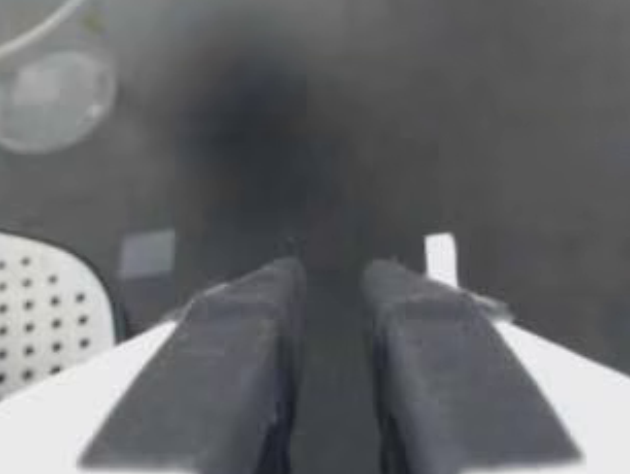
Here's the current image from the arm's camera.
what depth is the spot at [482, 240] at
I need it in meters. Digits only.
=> 0.453
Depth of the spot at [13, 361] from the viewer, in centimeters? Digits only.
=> 42.7
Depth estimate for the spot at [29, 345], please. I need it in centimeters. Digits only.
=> 43.0
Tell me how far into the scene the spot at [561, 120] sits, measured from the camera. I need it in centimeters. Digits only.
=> 47.6
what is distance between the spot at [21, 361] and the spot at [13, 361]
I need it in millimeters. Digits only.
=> 3
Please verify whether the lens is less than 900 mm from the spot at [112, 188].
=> yes
